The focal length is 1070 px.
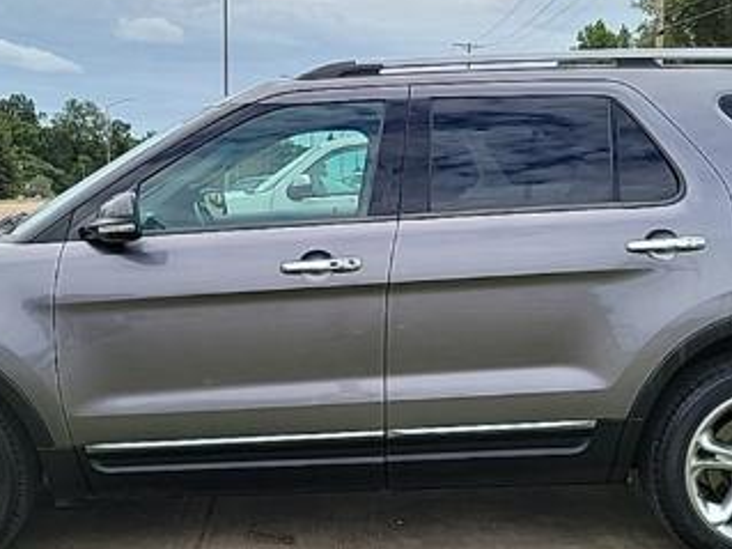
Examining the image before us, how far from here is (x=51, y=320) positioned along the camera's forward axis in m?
3.69

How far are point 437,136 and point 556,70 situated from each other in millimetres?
549

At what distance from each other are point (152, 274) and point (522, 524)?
1.86 m

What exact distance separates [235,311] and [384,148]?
0.81 meters

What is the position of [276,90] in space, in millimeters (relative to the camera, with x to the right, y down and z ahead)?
(-330, -674, 3985)

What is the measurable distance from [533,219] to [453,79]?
63cm

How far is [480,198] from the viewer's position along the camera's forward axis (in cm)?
385

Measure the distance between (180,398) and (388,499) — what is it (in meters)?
1.38

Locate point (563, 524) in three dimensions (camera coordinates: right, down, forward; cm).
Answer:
(82, 104, 440)

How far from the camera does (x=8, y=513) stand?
3714 millimetres

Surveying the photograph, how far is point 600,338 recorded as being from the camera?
3.77 m

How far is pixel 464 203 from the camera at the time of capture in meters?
3.84

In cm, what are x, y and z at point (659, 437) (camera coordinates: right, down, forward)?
(106, 59, 384)

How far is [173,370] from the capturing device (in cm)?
371

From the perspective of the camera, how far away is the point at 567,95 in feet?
13.1

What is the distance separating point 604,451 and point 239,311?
4.58 feet

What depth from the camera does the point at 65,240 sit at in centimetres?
378

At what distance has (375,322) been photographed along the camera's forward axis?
372cm
